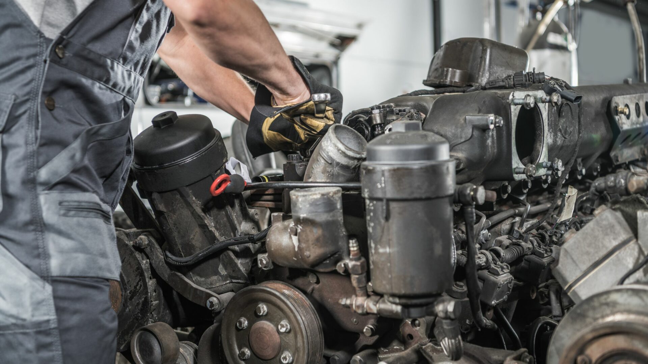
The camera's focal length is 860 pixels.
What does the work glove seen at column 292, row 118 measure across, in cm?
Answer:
11.6 cm
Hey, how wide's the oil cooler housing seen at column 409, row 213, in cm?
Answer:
10.0 cm
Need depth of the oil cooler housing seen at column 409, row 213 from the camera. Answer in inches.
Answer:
39.6 in
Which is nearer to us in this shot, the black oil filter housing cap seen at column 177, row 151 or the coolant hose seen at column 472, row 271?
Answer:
the coolant hose
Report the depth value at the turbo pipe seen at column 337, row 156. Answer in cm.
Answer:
114.0 cm
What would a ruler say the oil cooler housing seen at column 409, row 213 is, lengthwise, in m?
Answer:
0.195 m
